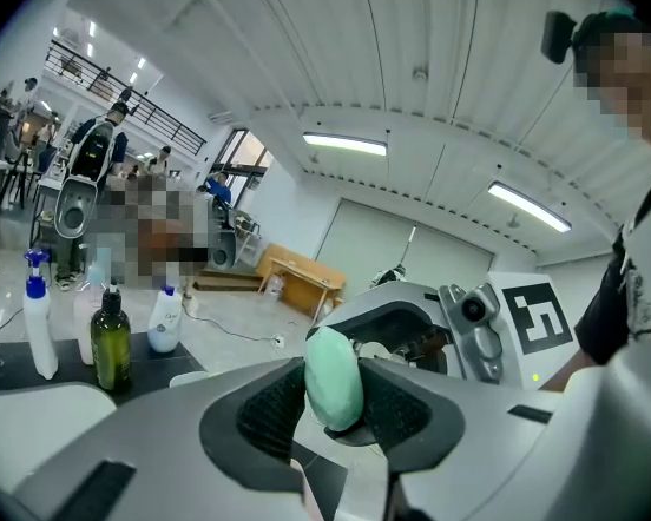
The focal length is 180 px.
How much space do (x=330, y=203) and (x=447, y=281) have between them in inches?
114.61

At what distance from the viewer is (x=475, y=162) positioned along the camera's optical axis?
5.197ft

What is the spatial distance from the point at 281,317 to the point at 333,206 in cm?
255.4

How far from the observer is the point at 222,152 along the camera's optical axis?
5.671 metres

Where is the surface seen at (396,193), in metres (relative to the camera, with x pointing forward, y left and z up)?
(3.309, -1.410, 1.341)

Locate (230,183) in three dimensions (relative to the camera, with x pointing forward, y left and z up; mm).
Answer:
(5341, 3152, 2598)

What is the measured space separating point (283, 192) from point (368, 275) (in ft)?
9.526

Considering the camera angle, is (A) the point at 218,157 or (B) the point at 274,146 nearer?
(B) the point at 274,146

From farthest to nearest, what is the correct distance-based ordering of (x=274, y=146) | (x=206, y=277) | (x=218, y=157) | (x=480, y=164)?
(x=218, y=157), (x=274, y=146), (x=206, y=277), (x=480, y=164)

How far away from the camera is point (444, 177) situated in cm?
216.8

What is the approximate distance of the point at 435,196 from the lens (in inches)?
106.71

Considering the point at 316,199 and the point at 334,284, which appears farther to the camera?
the point at 316,199

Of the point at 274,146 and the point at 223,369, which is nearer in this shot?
the point at 223,369

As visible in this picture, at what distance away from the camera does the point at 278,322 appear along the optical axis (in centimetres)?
243.5

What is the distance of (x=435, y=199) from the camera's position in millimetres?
2812

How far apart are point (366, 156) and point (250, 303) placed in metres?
2.977

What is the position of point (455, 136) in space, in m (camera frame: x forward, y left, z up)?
(1.376, -1.316, 1.297)

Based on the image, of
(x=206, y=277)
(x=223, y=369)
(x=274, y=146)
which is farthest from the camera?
(x=274, y=146)

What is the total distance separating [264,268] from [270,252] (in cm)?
37.7

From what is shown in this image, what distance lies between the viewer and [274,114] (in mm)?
2232

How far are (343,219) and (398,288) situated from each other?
383.2cm

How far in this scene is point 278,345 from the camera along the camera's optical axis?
1844mm

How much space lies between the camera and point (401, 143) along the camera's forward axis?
6.535 ft
